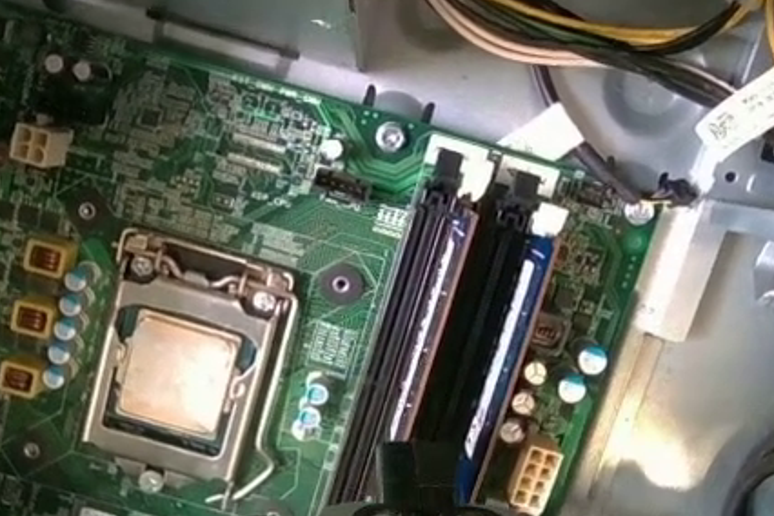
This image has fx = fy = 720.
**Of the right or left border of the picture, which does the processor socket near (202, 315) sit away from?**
right

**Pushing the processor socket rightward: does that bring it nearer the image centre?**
yes

